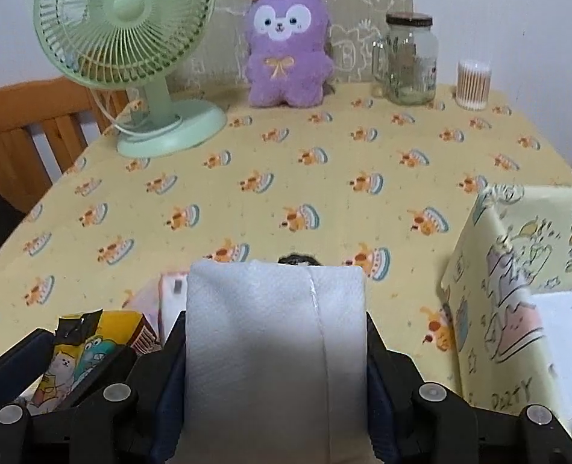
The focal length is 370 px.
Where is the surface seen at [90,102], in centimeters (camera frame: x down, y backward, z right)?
(-26.0, -63.7, -38.8)

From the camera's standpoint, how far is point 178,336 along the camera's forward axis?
0.10 metres

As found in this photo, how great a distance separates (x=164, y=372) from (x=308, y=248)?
22.9 centimetres

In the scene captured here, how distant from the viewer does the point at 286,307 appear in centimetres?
9.3

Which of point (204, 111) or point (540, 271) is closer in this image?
point (540, 271)

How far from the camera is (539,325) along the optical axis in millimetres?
114

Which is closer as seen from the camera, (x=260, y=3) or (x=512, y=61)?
(x=260, y=3)

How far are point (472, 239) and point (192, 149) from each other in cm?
38.4

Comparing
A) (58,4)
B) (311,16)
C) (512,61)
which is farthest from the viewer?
(512,61)

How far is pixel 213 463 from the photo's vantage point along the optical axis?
9.0cm

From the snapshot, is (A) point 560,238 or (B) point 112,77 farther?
(B) point 112,77

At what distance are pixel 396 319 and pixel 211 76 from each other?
566mm

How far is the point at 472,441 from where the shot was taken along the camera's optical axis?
0.194ft

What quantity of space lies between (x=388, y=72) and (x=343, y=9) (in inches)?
5.72

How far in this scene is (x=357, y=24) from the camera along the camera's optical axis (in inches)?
21.83

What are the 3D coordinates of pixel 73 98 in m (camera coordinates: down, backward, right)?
(-0.272, -0.632, -0.431)

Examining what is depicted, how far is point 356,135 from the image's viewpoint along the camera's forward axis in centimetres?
45.8

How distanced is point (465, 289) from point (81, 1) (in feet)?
1.43

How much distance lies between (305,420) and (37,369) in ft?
0.40

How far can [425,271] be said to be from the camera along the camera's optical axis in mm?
273

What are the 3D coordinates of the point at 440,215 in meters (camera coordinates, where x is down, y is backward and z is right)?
(-0.015, -0.322, 0.142)

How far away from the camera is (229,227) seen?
33.7 cm

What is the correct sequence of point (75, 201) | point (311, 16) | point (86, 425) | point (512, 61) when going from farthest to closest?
1. point (512, 61)
2. point (311, 16)
3. point (75, 201)
4. point (86, 425)
